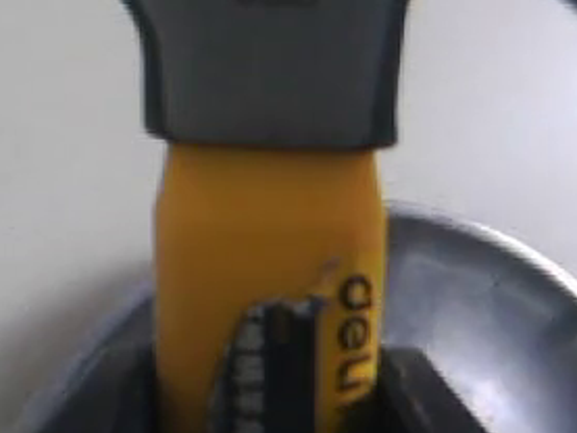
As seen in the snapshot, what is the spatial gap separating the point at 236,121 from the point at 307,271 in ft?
0.053

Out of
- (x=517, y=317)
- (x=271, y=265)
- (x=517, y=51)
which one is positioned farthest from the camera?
(x=517, y=51)

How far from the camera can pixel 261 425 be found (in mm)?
103

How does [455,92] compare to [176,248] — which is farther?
[455,92]

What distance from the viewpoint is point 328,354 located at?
102 millimetres

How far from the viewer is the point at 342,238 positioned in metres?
0.101

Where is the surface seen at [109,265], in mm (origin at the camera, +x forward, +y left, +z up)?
(247, 43, -12)

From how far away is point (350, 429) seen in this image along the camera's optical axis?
4.16 inches

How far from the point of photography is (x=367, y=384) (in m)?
0.106

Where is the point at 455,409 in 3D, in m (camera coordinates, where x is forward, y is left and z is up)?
(0.101, -0.016, -0.019)

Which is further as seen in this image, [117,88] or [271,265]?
[117,88]

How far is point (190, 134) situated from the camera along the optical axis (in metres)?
0.100

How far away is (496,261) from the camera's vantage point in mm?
275

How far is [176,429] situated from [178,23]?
42 millimetres

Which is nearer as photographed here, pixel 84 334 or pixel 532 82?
pixel 84 334

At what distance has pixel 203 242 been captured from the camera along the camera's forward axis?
99 mm

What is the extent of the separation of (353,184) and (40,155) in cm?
15.7

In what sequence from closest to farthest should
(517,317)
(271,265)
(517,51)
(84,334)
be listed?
(271,265), (84,334), (517,317), (517,51)

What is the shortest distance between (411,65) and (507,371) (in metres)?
0.089

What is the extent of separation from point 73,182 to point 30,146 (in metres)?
0.013

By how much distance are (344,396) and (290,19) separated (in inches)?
1.50

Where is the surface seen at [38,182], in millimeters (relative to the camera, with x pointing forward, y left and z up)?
(243, 60, 8)

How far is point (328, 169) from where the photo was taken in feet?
0.331
